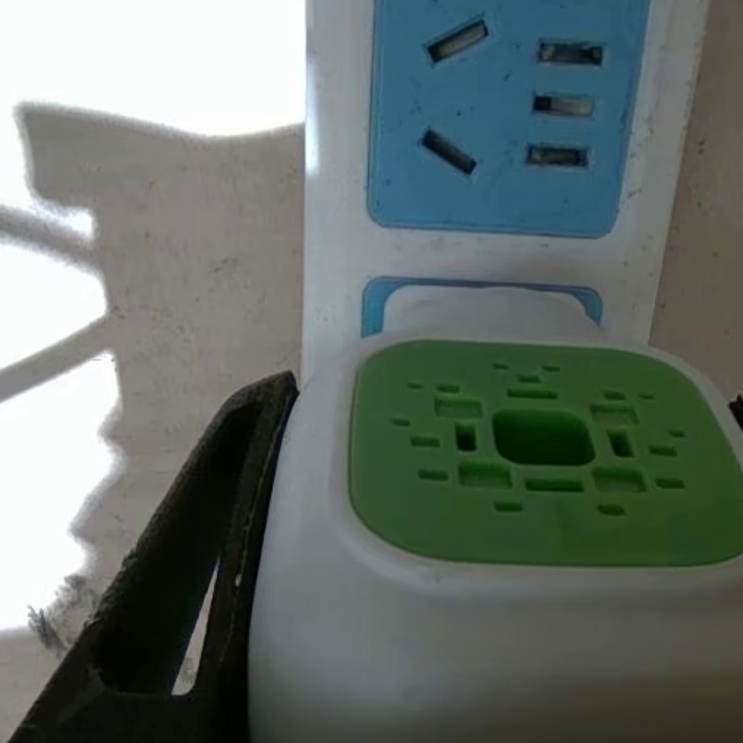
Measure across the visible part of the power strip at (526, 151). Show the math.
True span ≈ 5.7 cm
Opposite edges: (306, 149), (679, 153)
Apparent span = sqrt((679 - 306)^2 + (153 - 149)^2) = 373 px
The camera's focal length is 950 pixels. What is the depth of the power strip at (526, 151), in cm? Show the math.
Distance = focal length * true span / apparent span = 950 * 5.7 / 373 = 14.5 cm
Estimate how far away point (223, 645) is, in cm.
8.0
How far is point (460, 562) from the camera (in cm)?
7.8
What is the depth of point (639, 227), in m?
0.151
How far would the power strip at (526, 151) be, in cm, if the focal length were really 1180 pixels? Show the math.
Distance = focal length * true span / apparent span = 1180 * 5.7 / 373 = 18.0 cm
